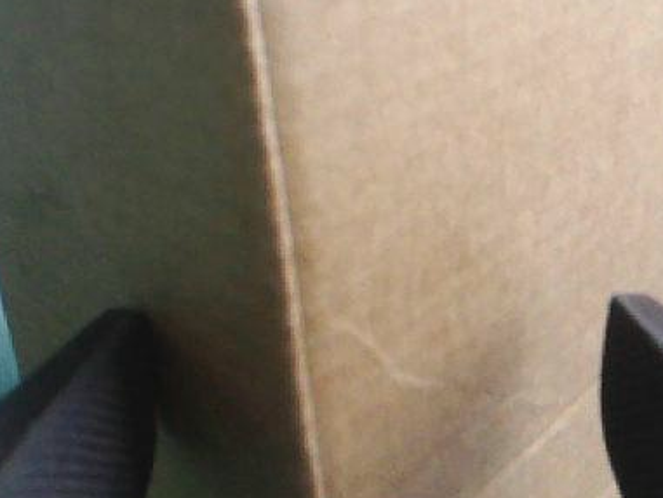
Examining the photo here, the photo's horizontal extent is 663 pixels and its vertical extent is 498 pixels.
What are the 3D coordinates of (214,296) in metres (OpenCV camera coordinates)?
(-0.014, 0.006, 0.110)

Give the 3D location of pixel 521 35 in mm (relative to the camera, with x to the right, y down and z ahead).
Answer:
(28, -32, 125)

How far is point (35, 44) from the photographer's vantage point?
11.7 centimetres

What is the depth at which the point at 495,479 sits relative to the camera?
14.7 cm

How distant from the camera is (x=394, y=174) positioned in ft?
0.36

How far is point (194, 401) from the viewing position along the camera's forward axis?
12.2 cm

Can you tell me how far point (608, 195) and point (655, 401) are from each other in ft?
0.21

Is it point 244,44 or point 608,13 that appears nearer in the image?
point 244,44

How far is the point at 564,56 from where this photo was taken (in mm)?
136

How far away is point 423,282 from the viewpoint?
0.12 m

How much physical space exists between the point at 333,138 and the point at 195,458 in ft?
0.18

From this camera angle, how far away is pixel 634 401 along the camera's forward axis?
0.11 meters

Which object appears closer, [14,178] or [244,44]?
[244,44]

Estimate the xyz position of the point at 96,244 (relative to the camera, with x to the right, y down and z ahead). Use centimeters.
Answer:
(-3.3, -0.1, 12.5)

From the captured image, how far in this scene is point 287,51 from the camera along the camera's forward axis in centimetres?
9.2

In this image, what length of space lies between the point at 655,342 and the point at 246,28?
0.06 meters

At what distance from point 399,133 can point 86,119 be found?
0.04 meters

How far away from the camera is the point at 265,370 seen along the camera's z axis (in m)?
0.11

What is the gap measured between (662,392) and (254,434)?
0.165 feet
